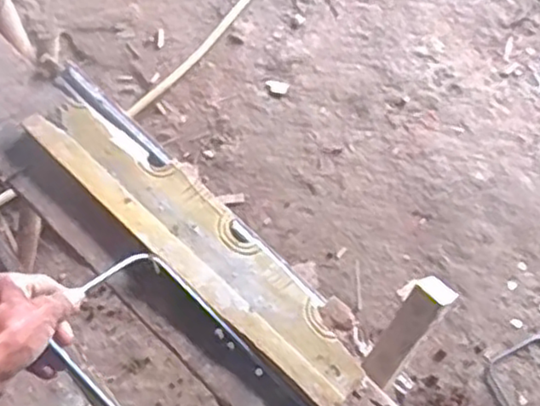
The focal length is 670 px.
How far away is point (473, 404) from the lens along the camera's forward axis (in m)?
1.407

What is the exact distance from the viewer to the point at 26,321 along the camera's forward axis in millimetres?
528

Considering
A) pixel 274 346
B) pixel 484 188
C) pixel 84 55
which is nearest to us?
pixel 274 346

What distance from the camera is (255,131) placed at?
1640mm

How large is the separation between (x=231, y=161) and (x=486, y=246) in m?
0.619

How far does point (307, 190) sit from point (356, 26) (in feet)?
1.550

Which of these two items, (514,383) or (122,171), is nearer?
(122,171)

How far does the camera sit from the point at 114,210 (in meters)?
0.716

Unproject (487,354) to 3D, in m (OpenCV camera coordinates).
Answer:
(0.468, 0.326, 1.455)

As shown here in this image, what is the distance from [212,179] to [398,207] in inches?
17.28

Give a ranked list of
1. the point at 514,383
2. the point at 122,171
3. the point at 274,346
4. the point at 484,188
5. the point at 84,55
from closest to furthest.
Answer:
1. the point at 274,346
2. the point at 122,171
3. the point at 514,383
4. the point at 484,188
5. the point at 84,55

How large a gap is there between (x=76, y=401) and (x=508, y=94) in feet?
4.083

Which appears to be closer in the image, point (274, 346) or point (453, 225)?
point (274, 346)

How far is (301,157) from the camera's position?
1.615 meters

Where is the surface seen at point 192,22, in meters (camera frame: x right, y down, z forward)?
(-0.203, -0.474, 1.782)

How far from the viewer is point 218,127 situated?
165.5cm

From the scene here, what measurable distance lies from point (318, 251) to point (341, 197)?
0.144 metres

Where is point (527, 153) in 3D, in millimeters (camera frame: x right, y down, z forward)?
(621, -118, 1642)

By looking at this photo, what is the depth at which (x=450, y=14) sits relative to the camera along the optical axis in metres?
1.749

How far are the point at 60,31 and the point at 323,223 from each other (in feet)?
2.858

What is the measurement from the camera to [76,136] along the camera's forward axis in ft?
2.440

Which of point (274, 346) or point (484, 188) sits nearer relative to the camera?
point (274, 346)

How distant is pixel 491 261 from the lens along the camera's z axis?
60.10 inches
